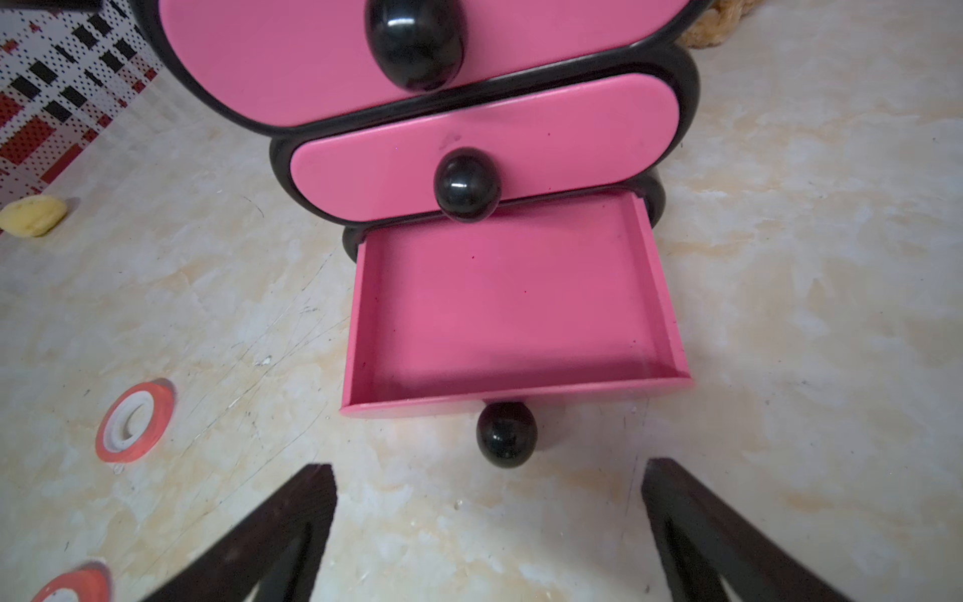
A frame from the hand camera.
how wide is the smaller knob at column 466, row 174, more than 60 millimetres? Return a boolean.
false
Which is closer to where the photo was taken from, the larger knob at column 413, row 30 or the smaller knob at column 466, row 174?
the larger knob
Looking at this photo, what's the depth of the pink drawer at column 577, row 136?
14.6 centimetres
